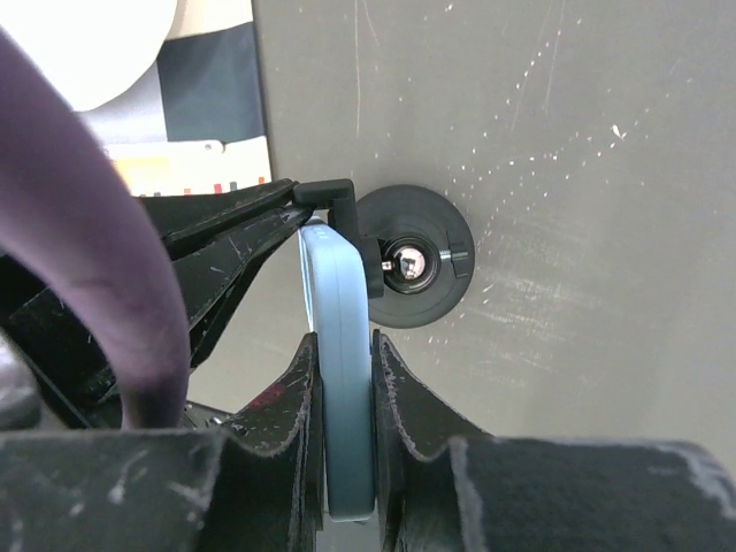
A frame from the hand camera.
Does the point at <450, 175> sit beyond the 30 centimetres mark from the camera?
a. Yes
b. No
a
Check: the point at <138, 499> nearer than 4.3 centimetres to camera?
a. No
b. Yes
b
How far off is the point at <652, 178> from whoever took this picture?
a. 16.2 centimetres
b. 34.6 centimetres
b
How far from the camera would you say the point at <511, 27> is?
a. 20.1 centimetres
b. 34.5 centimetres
b
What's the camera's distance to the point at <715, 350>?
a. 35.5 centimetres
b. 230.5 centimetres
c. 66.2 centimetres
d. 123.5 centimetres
a
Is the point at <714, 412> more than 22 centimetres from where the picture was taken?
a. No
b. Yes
b
